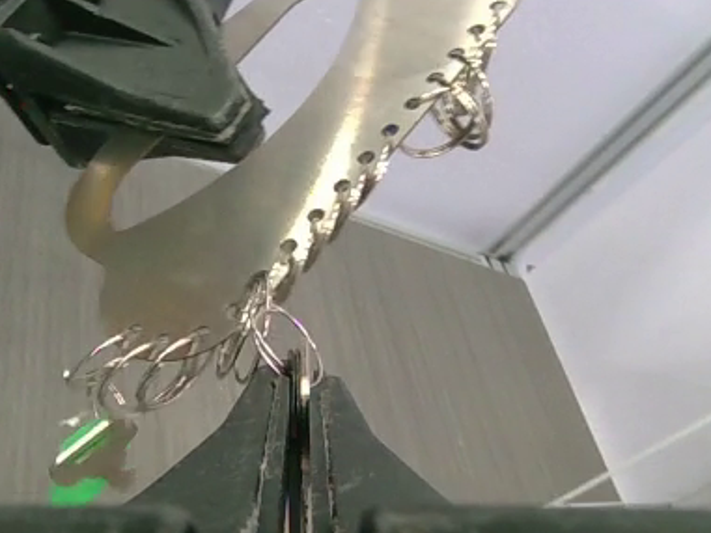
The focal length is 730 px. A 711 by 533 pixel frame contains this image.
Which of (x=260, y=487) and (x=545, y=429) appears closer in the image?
(x=260, y=487)

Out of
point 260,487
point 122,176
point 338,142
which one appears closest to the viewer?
point 260,487

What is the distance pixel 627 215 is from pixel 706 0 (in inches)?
9.75

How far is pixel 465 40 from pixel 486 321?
2.306ft

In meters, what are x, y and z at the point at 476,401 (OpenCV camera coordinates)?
(0.124, 0.140, 0.758)

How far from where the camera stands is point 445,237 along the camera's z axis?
101.4 centimetres

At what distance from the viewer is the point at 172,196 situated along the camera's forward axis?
0.68 meters

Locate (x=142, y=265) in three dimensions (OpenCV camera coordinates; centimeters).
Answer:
(-5.3, 0.0, 17.8)

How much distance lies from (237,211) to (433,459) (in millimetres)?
528

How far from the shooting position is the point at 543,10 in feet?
2.55

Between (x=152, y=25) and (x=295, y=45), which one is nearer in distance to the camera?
(x=152, y=25)

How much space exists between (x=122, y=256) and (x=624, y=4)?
75.1cm

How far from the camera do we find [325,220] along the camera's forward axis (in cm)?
17.2

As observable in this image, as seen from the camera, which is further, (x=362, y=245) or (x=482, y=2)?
(x=362, y=245)

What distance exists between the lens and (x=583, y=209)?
969 millimetres

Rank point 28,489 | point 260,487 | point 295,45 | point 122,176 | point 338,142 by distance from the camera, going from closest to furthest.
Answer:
1. point 260,487
2. point 338,142
3. point 122,176
4. point 28,489
5. point 295,45

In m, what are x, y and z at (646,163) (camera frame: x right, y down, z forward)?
(0.351, -0.124, 0.908)

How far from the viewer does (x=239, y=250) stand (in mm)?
172

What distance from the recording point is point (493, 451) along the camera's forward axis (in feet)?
2.37

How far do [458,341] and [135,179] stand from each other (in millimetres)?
383

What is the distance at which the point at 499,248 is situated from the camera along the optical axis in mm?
1045

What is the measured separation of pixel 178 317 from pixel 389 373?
550 millimetres

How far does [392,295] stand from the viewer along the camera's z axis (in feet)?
2.60
